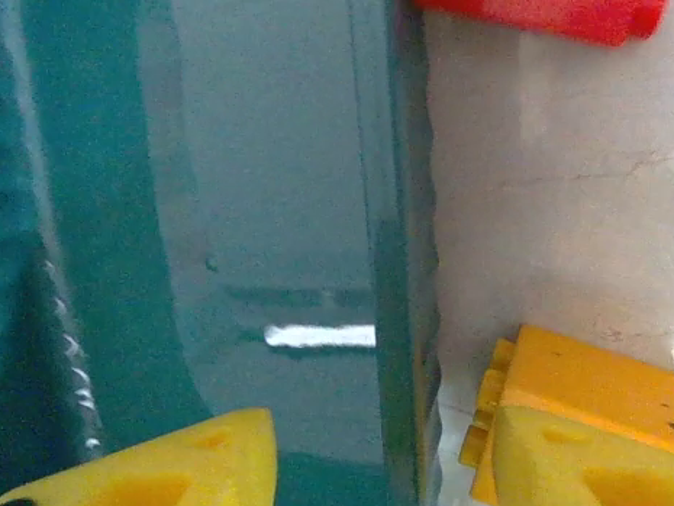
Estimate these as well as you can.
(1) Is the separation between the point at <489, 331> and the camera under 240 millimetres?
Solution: Yep
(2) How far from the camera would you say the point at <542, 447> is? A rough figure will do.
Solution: 74 millimetres
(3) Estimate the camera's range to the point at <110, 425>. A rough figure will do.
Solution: 224 millimetres
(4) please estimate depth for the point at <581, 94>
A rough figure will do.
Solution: 123 millimetres
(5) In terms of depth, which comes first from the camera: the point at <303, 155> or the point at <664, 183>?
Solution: The point at <664, 183>
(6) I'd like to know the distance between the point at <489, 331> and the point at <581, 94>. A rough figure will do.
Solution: 64 millimetres
